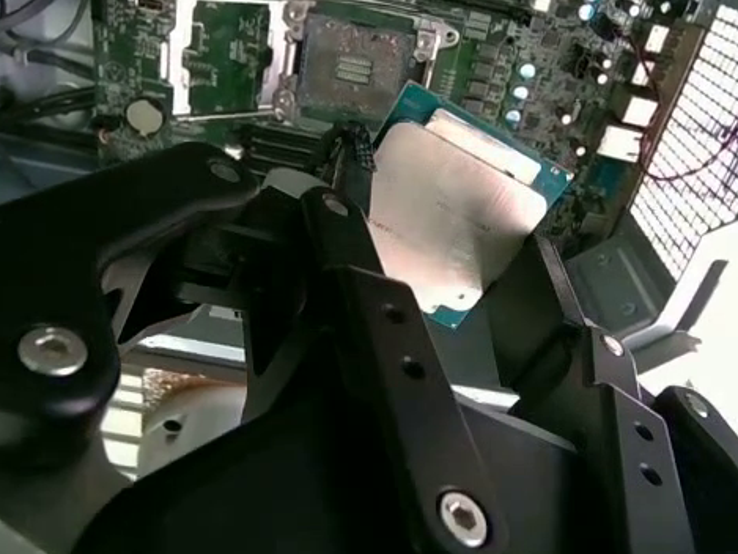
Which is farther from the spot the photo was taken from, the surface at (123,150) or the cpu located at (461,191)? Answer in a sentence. Of the surface at (123,150) and the cpu located at (461,191), the more distant from the viewpoint is the surface at (123,150).
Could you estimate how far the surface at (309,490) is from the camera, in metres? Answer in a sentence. From where the picture was taken, the surface at (309,490) is about 0.069 metres away.
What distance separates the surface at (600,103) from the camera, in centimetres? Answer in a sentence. Relative to the camera, the surface at (600,103) sits at a depth of 34.3 centimetres.
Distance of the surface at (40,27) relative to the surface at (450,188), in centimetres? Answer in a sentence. Measured point to point, the surface at (450,188) and the surface at (40,27) are 31.6 centimetres apart.
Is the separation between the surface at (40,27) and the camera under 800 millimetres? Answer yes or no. Yes
